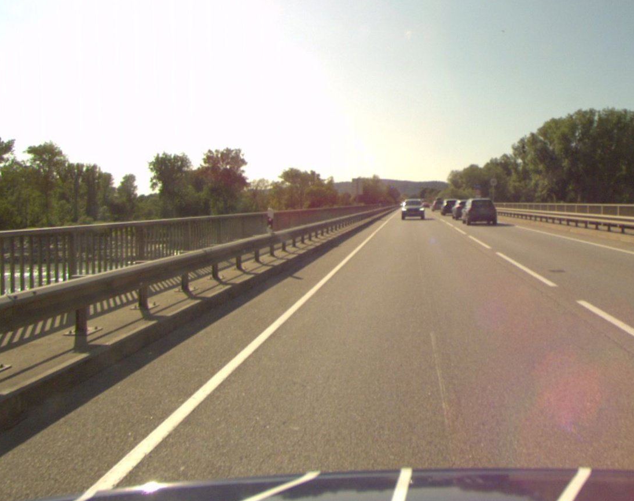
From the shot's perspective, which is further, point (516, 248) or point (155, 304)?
point (516, 248)

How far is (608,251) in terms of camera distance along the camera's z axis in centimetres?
1408

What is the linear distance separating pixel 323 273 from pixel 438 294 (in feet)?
13.2

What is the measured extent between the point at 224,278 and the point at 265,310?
2.43 metres

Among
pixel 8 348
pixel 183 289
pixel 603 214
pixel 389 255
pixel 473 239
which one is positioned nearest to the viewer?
pixel 8 348

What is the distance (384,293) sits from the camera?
31.3 feet

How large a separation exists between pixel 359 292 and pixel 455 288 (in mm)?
1766

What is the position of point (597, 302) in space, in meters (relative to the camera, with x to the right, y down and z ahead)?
(4.42, 0.82, 7.69)

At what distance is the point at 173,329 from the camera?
701cm

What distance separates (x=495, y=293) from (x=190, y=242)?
650 cm

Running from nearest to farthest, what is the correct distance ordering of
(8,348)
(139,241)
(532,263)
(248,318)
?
(8,348) → (248,318) → (139,241) → (532,263)

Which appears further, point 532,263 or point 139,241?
point 532,263

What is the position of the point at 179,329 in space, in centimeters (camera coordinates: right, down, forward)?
(-163, 96, 715)

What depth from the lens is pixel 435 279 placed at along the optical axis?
1080 cm

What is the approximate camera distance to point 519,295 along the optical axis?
8596mm

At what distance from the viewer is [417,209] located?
144ft

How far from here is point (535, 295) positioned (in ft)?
28.1

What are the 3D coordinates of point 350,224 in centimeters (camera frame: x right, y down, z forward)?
(225, -156, 3096)

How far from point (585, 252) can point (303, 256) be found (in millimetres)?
8114

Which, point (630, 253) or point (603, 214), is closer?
point (630, 253)

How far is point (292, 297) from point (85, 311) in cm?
437

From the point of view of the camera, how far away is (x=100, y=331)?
696cm

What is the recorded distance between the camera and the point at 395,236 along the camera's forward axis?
2438cm
